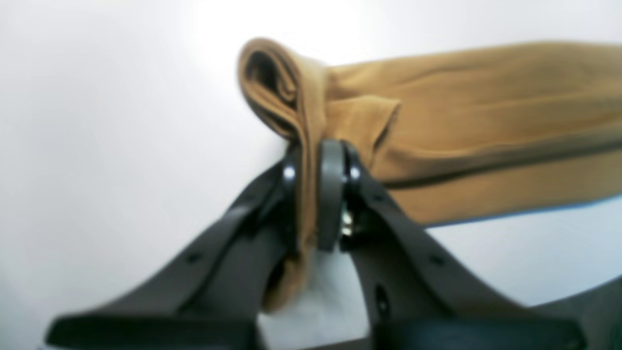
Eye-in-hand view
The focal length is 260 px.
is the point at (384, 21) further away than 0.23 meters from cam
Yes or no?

no

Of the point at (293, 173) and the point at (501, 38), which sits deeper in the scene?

the point at (501, 38)

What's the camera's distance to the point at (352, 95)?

0.177 meters

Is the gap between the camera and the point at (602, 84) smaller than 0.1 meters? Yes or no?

no

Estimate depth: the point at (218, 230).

0.072 meters

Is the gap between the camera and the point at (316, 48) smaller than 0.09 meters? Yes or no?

no

